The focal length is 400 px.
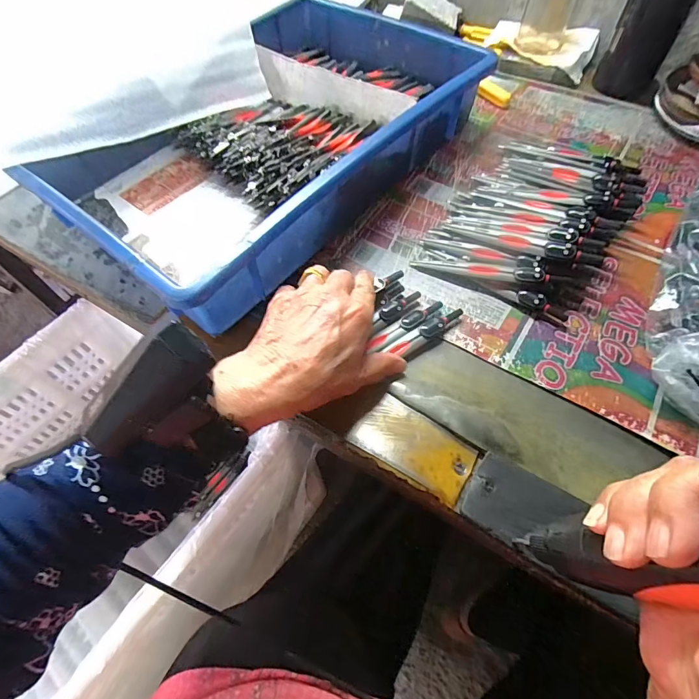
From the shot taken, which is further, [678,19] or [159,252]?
[678,19]

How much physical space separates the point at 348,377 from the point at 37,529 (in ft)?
0.60

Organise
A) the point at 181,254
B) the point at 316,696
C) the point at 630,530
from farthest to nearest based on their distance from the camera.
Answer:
the point at 181,254 > the point at 316,696 > the point at 630,530

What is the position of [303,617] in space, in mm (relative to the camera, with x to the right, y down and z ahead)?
(-39, 230, 331)

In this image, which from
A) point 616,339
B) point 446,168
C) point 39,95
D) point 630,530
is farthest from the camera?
point 39,95

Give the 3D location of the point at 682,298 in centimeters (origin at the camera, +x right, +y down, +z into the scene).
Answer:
(26.5, -4.1, 32.6)

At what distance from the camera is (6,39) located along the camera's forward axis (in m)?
0.66

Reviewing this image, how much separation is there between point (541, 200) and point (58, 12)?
851 millimetres

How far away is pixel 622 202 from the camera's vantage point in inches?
14.69

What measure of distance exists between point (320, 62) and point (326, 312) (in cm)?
45.2

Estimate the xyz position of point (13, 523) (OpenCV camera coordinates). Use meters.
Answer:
(-0.167, 0.086, 0.188)

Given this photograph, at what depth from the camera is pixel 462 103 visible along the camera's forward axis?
0.43m

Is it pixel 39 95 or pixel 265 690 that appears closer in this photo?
pixel 265 690

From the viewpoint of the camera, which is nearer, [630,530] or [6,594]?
[630,530]

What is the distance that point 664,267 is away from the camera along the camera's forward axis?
357mm

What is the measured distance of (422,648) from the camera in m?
0.74

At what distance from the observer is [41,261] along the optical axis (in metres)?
0.39

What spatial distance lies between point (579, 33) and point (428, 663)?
101.7 cm

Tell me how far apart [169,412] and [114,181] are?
0.37m

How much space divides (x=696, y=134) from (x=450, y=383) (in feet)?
1.35

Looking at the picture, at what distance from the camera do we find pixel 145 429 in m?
0.19

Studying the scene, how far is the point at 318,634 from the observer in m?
0.32

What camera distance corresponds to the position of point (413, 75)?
1.603 ft
